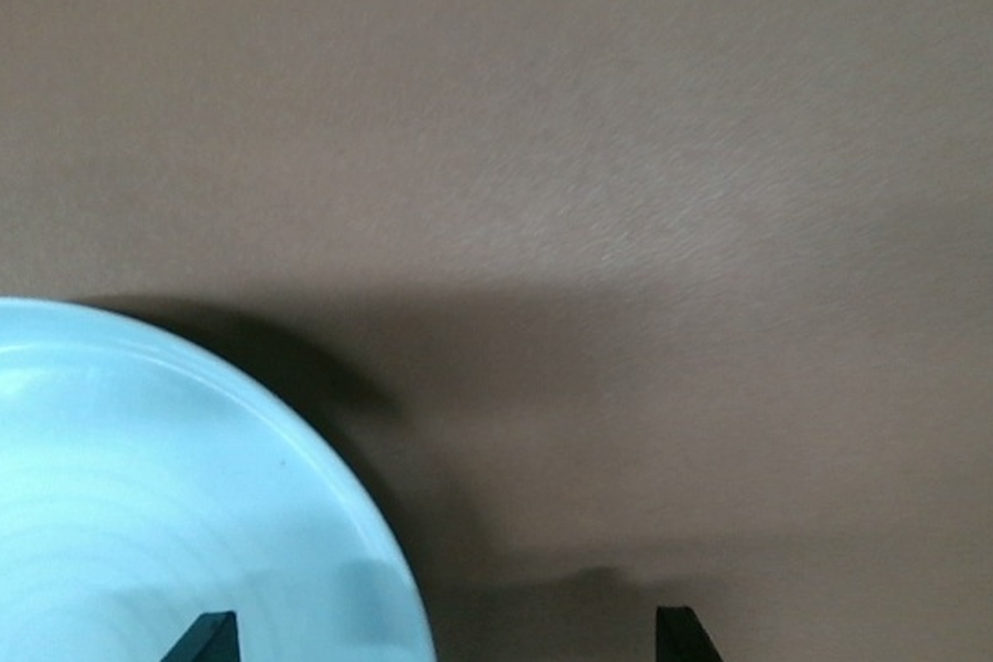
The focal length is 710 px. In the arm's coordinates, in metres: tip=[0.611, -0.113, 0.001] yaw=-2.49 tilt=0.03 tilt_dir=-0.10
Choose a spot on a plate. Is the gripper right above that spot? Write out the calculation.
Plate: at (106, 525)
Where the gripper would land: (449, 612)
Gap right in the picture: about -0.080 m
Gap up in the picture: about 0.022 m
Picture right, in the arm's axes = (cos(yaw), sin(yaw)) = (cos(-2.49), sin(-2.49)) = (-0.795, -0.606)
Picture up, in the arm's axes = (-sin(yaw), cos(yaw)) = (0.606, -0.795)
Move = gap right * picture right + gap up * picture up = -0.080 * (-0.795, -0.606) + 0.022 * (0.606, -0.795) = (0.077, 0.031) m
Target = tip + move = (0.611, -0.113) + (0.077, 0.031) = (0.688, -0.082) m
Length of the move = sqrt(0.077^2 + 0.031^2) = 0.083 m
Lined up (within 0.02 m)? 0.083 >= 0.02, so no
